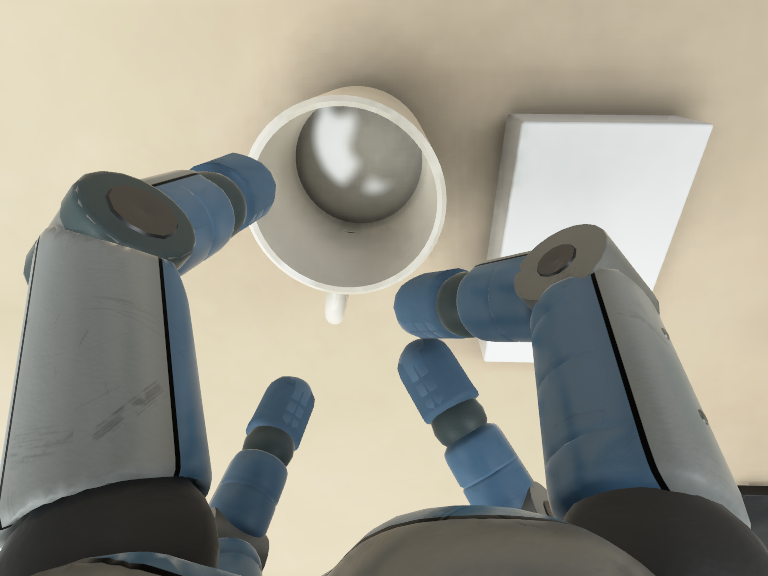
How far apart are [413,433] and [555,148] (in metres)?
0.269

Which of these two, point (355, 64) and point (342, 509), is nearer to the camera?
point (355, 64)

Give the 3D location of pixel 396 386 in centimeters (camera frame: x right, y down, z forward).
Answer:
(1.1, 8.3, 35.6)

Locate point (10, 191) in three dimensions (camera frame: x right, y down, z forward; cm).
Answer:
(-24.9, -6.4, 28.0)

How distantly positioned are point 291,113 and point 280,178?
6.5 centimetres

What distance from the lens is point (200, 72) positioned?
243mm

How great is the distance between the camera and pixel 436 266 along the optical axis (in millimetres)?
300

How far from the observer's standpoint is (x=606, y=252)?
0.078 meters

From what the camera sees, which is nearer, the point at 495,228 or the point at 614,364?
the point at 614,364

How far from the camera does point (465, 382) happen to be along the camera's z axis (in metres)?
0.143

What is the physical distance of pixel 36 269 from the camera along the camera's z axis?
6.5 centimetres

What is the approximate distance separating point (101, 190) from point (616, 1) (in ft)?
0.868

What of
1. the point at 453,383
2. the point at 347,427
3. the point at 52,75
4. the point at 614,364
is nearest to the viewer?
the point at 614,364

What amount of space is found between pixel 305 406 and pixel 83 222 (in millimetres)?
119

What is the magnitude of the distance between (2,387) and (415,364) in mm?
414

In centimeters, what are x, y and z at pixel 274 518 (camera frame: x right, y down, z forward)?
(-11.8, 24.7, 45.1)

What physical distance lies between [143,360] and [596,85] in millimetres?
272

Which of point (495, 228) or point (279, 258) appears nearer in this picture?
point (279, 258)

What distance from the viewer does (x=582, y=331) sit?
68 millimetres

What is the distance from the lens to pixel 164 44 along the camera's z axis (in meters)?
0.236

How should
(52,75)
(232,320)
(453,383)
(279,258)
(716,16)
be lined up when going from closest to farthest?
(453,383) → (279,258) → (716,16) → (52,75) → (232,320)

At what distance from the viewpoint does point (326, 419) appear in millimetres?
377

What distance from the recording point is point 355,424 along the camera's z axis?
0.379 meters
